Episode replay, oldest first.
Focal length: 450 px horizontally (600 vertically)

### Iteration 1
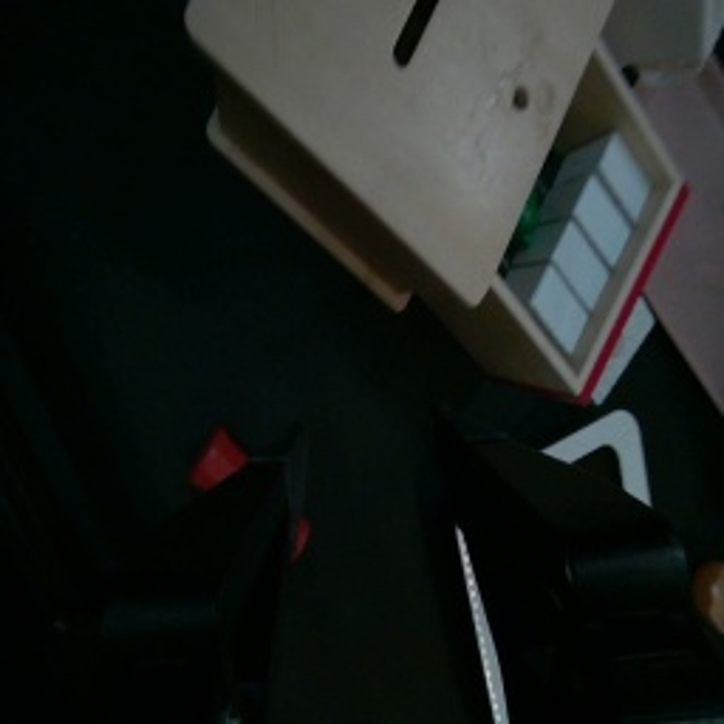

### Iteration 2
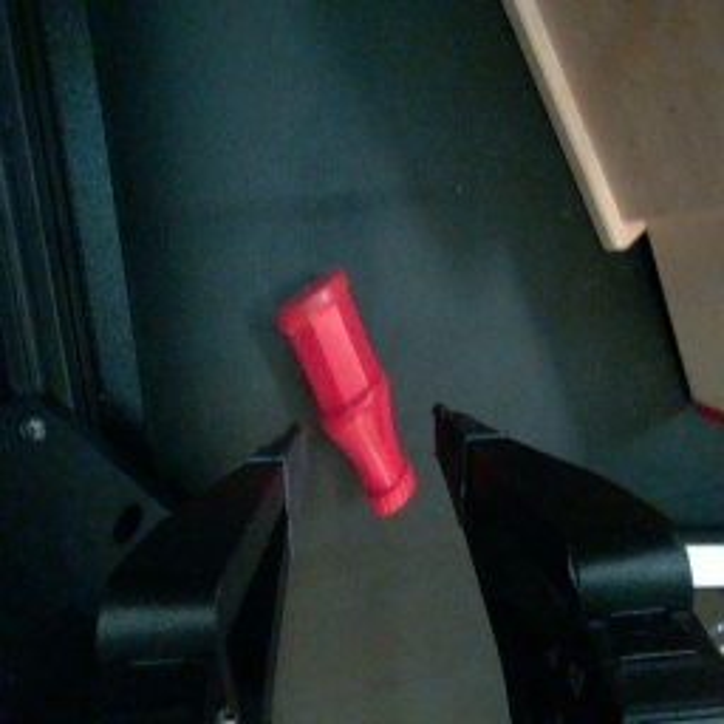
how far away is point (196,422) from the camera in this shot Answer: 19.5 cm
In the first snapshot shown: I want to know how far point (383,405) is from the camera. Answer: 32.3 cm
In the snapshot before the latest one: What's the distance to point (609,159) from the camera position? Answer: 22.6 cm
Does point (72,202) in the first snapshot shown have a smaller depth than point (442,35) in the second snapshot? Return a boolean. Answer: false
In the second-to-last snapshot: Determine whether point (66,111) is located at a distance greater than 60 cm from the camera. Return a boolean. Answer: false
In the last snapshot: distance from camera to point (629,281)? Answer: 21.4 cm
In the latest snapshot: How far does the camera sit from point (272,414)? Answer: 19.9 cm
